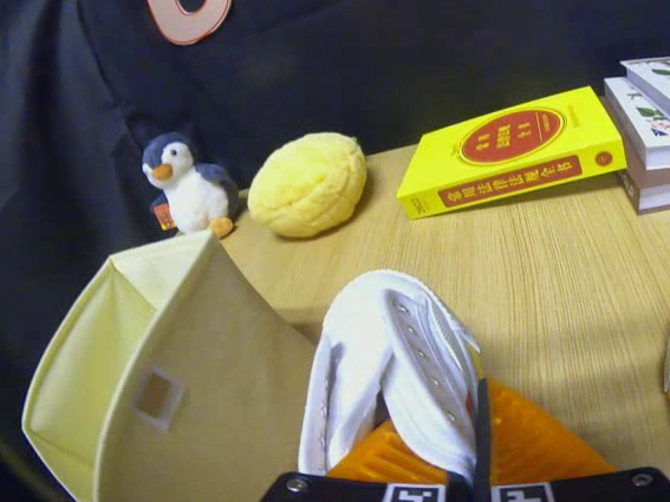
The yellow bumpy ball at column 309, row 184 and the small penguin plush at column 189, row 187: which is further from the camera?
The small penguin plush.
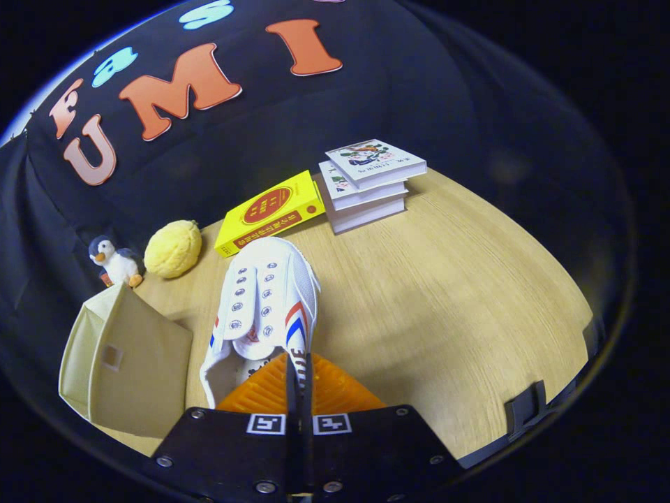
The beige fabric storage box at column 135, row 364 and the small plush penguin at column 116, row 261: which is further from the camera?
The small plush penguin.
